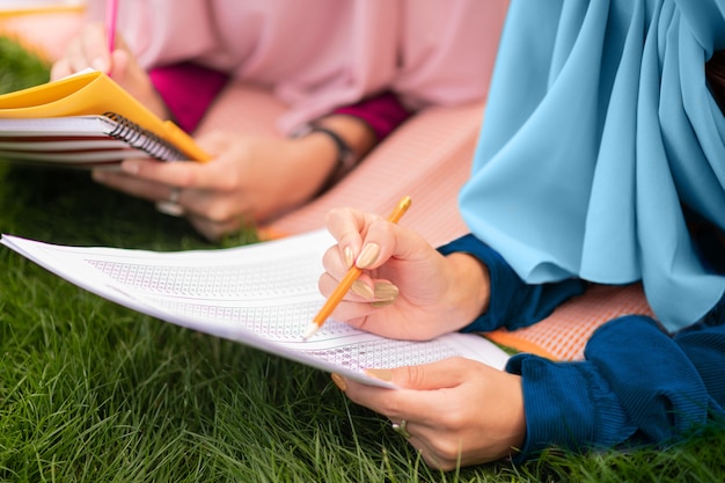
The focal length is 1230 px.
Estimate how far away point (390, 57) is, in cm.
131.4
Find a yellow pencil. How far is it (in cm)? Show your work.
Position in the image: (349, 278)
Endpoints: (305, 339), (409, 197)
Span in pixels = √((409 − 305)² + (339 − 197)²) = 176 px
Actual span ≈ 12.4 cm
Distance from the camera = focal length × actual span / span in pixels = 1230 × 12.4 / 176 = 86.7 cm
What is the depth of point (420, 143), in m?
1.264
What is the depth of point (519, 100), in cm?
102.1
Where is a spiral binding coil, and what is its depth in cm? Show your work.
Position in the image: (143, 139)
Endpoints: (103, 115), (182, 159)
Span in pixels = √((182 − 103)² + (159 − 115)²) = 90 px
Actual span ≈ 7.8 cm
Distance from the camera = focal length × actual span / span in pixels = 1230 × 7.8 / 90 = 106.6 cm
